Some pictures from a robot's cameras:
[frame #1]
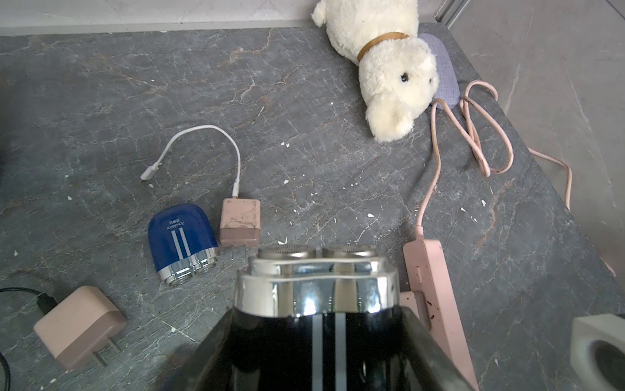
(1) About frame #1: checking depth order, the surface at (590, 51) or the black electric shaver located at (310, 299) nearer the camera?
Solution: the black electric shaver located at (310, 299)
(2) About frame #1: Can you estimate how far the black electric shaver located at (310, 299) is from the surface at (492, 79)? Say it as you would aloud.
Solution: sixty-eight centimetres
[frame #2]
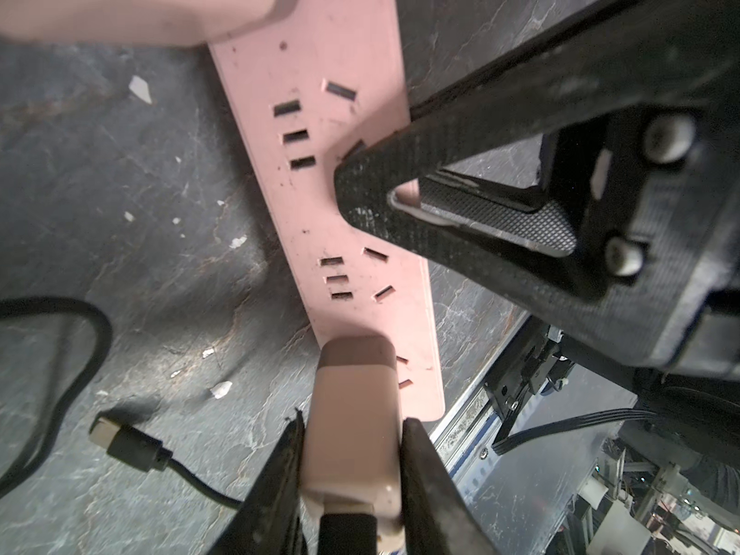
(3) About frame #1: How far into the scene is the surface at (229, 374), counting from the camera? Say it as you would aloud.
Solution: eight centimetres
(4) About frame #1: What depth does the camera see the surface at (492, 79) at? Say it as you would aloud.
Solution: fifty-four centimetres
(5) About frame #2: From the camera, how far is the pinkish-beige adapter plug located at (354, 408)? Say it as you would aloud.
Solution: nine centimetres
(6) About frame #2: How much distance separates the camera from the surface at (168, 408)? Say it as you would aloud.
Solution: eleven centimetres
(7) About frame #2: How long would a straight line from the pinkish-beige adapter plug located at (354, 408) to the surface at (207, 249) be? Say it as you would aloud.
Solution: seven centimetres
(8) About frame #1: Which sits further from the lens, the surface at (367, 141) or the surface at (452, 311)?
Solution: the surface at (367, 141)
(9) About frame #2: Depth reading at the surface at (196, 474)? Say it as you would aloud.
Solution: twelve centimetres
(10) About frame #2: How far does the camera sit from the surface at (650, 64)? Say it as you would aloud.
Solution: five centimetres
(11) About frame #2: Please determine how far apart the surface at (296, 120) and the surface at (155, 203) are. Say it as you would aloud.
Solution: five centimetres
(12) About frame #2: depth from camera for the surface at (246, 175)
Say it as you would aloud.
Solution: ten centimetres
